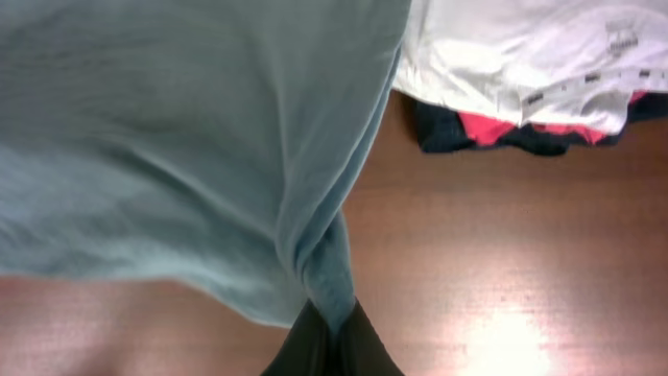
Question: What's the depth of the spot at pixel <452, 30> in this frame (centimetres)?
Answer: Looks like 30.4 cm.

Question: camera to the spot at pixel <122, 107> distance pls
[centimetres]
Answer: Roughly 22.7 cm.

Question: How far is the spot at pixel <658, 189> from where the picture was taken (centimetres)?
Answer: Close to 37.5 cm.

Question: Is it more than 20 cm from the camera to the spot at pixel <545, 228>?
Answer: Yep.

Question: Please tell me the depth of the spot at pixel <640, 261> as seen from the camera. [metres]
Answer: 0.384 m.

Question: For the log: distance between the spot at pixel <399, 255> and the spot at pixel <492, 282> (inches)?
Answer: That's roughly 4.5 in.

